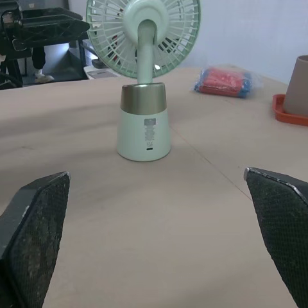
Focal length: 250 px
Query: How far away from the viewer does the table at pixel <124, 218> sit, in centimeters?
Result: Around 25.8 centimeters
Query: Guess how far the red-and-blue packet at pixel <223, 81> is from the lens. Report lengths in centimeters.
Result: Around 56.1 centimeters
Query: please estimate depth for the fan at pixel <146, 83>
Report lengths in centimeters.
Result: Around 30.6 centimeters
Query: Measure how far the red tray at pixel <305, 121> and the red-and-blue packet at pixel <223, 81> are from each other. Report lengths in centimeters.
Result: Around 19.6 centimeters
